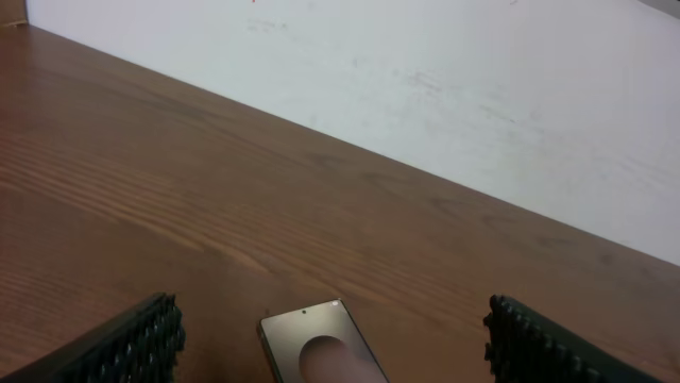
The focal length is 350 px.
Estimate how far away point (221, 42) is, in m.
0.55
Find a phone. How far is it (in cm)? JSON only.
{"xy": [317, 349], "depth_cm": 25.6}
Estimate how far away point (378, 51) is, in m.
0.54
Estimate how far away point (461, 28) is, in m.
0.52
